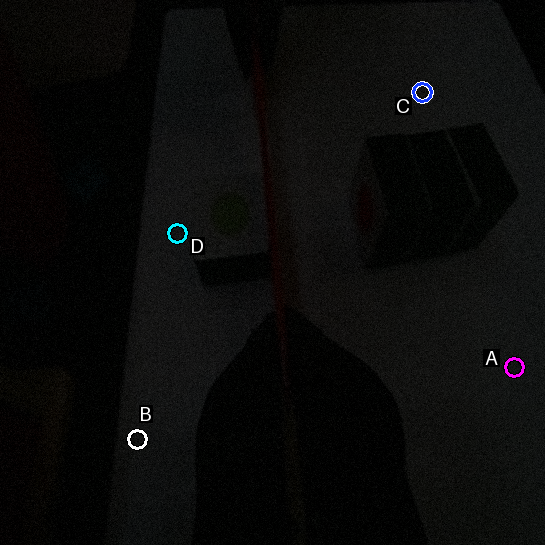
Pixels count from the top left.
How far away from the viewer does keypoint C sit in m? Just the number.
0.236
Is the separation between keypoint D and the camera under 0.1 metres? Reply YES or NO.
NO
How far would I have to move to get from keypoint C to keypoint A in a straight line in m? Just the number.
0.153
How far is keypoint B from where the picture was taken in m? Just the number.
0.148
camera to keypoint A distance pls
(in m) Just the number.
0.161
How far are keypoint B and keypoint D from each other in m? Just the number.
0.085
